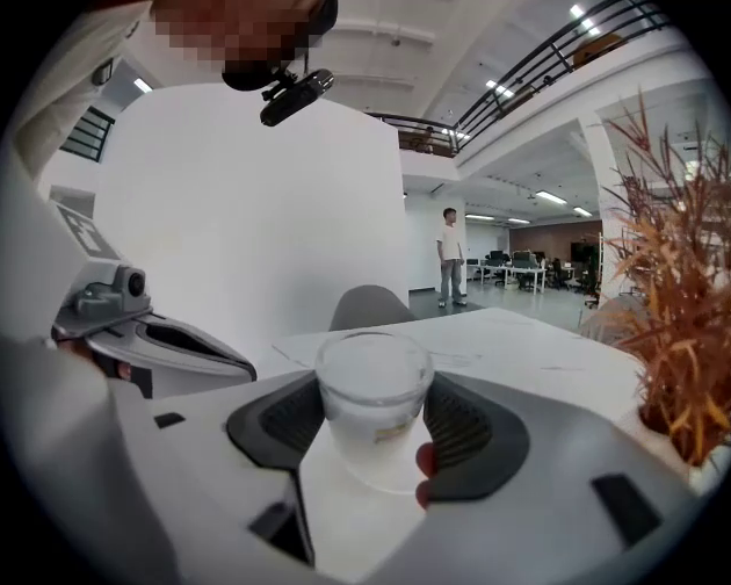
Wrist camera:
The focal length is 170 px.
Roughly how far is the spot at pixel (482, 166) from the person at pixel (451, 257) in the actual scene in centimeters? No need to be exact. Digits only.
159
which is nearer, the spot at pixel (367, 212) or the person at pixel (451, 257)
spot at pixel (367, 212)
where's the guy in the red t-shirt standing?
his t-shirt is actually white, and he's standing in the background.
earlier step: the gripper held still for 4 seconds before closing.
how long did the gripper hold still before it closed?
it held still for 4 seconds.
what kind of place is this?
an open office space
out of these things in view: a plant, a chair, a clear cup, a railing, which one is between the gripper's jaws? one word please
cup
